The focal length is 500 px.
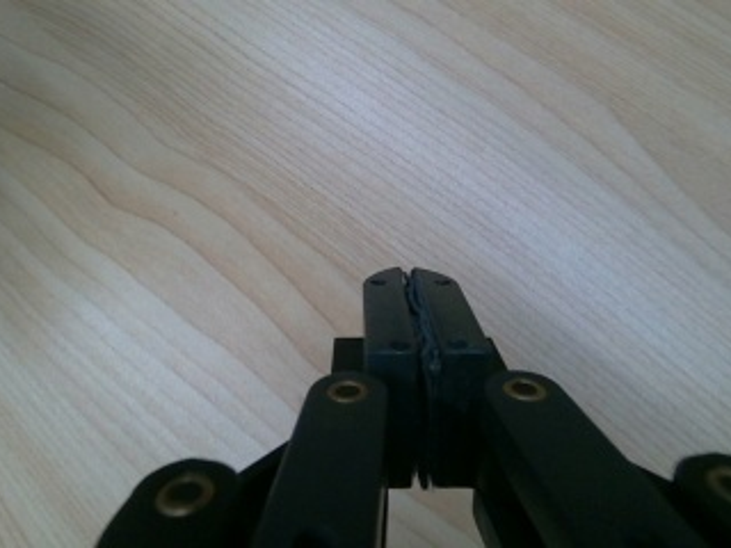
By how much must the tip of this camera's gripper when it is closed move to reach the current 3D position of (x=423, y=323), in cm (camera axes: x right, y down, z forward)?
(0.2, 0.2, -2.4)

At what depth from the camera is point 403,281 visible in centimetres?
10.9

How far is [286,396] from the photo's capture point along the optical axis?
14.9 centimetres

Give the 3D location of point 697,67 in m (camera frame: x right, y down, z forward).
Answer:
(0.107, -0.067, 0.159)

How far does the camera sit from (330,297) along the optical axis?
0.507ft

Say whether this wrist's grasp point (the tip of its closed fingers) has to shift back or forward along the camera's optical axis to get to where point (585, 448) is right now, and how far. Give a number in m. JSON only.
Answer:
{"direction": "back", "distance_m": 0.054}

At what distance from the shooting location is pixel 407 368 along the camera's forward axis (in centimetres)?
7.6

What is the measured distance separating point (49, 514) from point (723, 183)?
227 millimetres

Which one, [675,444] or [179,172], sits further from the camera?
[179,172]

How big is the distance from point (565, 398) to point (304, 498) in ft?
0.123

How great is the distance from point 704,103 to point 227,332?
0.548 ft

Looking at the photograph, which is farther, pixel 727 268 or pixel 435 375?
pixel 727 268

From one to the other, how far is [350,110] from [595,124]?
7.9 centimetres

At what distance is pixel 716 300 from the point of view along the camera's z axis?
0.143 m

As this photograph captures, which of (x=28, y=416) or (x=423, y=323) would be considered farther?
(x=28, y=416)

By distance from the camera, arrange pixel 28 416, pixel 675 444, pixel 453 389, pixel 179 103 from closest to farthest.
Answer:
pixel 453 389 < pixel 675 444 < pixel 28 416 < pixel 179 103

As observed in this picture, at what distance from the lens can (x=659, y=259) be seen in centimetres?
14.7

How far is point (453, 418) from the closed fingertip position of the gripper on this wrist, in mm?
40

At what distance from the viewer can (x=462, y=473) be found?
0.077 meters

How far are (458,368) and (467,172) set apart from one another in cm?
9.9

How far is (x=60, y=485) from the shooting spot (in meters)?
0.150

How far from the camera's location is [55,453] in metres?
0.153

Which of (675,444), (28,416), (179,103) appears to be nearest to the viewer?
(675,444)

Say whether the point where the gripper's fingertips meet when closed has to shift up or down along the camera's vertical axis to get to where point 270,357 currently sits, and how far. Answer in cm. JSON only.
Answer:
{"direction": "down", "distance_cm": 1.9}

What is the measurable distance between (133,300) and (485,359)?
5.02 inches

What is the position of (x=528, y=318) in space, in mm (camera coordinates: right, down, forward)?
(48, 13, 147)

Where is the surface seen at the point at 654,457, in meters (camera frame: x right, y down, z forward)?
(0.079, 0.051, 0.136)
